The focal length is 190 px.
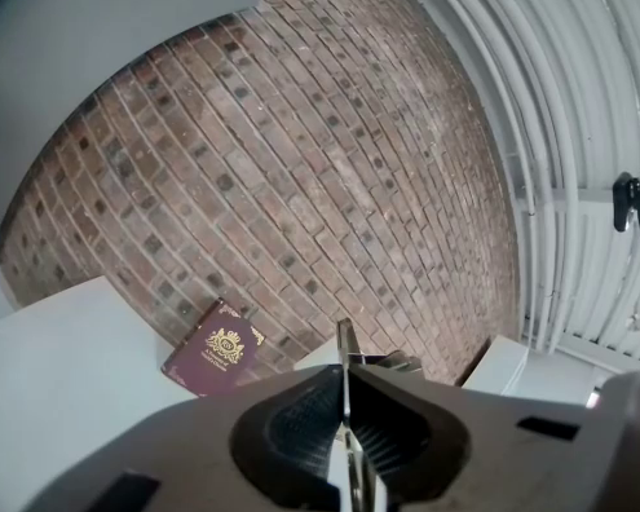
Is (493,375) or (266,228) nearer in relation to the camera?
(266,228)

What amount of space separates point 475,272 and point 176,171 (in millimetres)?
1315

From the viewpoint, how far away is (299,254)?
54.3 centimetres

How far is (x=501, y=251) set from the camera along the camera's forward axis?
97.3cm

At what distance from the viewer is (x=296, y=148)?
49.6cm

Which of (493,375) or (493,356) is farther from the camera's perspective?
(493,356)

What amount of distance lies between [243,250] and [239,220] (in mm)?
76

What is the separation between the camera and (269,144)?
0.473 m

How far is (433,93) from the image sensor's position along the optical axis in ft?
2.057

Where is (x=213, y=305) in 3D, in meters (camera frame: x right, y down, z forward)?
(-0.260, 0.119, 0.442)

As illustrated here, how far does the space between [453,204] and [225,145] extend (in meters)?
0.875

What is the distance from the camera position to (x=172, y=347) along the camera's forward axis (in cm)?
44.2

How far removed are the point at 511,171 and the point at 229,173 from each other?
65.71 inches

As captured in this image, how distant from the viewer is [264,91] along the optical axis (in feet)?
1.445

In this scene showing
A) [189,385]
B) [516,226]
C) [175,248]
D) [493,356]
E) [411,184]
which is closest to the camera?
[189,385]

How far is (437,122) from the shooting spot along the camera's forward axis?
650 mm

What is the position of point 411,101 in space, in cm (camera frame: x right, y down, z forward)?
(33.8, -60.5, 59.5)

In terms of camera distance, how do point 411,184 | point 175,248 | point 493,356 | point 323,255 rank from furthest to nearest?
point 493,356 → point 411,184 → point 323,255 → point 175,248

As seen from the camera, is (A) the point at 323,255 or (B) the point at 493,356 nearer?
(A) the point at 323,255

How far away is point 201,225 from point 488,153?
4.535 ft

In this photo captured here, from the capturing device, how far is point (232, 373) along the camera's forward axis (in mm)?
424

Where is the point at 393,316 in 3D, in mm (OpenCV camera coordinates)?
(283, 233, 699)

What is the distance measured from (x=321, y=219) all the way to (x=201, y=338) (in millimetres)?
431
